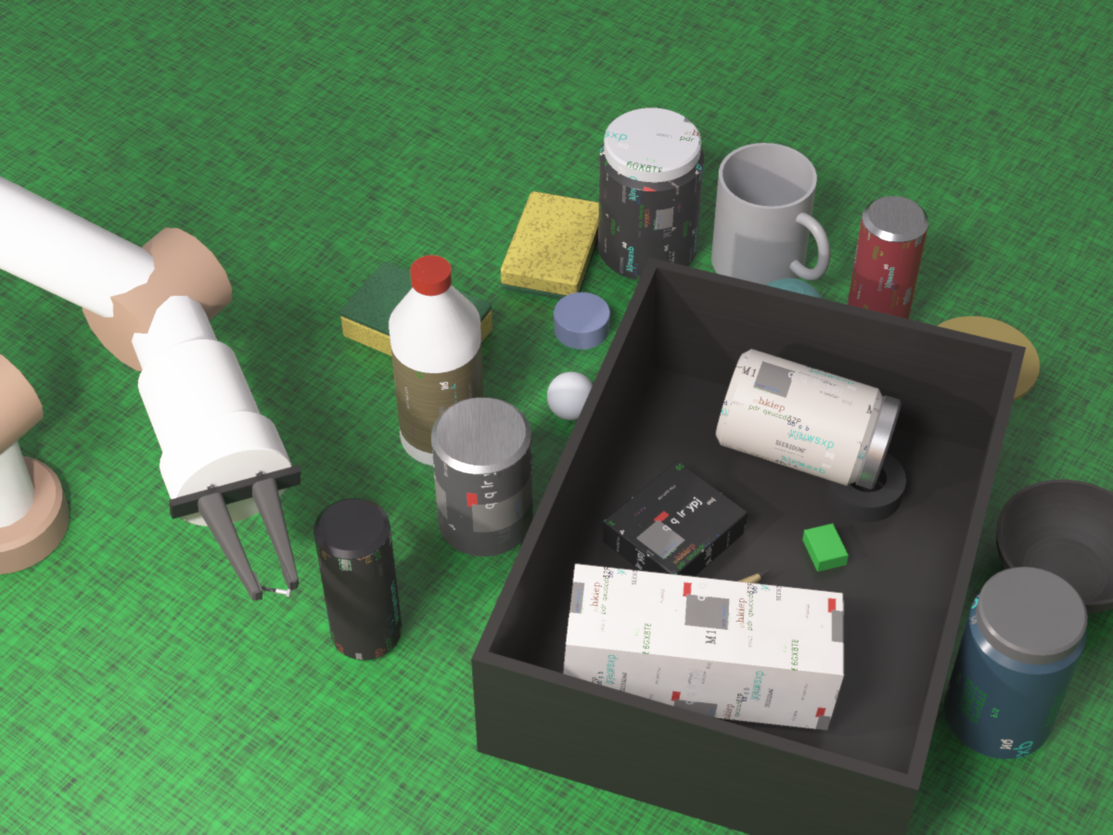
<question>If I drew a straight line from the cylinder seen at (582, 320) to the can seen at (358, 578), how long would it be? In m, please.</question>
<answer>0.37 meters</answer>
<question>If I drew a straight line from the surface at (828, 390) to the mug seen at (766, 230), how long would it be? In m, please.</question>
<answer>0.21 meters</answer>
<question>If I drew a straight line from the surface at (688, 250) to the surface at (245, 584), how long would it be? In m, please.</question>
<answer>0.57 meters</answer>
